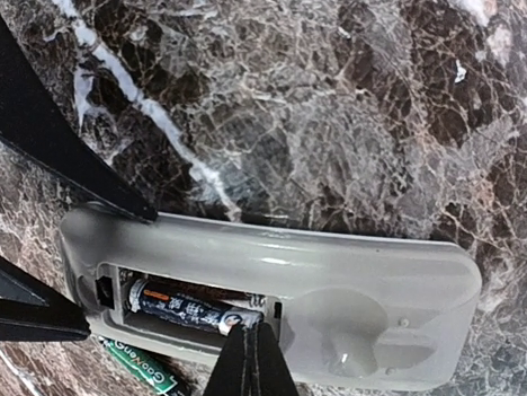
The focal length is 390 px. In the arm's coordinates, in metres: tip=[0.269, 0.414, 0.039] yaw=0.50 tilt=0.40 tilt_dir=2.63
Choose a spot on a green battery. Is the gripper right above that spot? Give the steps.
Green battery: at (137, 361)
Going straight down, the gripper lands at: (269, 294)
Offset right in the image ~ -0.048 m
Offset up in the image ~ -0.034 m
Image right, in the arm's axes = (cos(yaw), sin(yaw)) = (cos(0.50), sin(0.50)) = (0.878, 0.479)
Image up, in the arm's axes = (-sin(yaw), cos(yaw)) = (-0.479, 0.878)
Move = offset right * image right + offset up * image up = -0.048 * (0.878, 0.479) + (-0.034) * (-0.479, 0.878) = (-0.026, -0.053) m
New position = tip + move = (0.269, 0.414) + (-0.026, -0.053) = (0.243, 0.361) m
Distance to move = sqrt((-0.026)**2 + (-0.053)**2) = 0.059 m
Lined up (within 0.02 m)? 0.059 >= 0.02, so no
